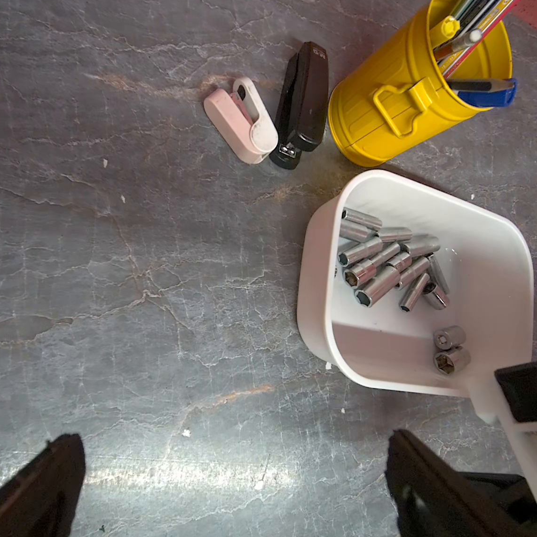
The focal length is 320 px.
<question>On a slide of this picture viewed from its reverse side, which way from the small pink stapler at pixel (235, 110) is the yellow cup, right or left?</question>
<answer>left</answer>
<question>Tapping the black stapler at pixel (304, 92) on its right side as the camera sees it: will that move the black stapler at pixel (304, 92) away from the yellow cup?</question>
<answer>yes</answer>
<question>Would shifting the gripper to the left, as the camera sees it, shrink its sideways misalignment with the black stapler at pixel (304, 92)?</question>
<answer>no</answer>
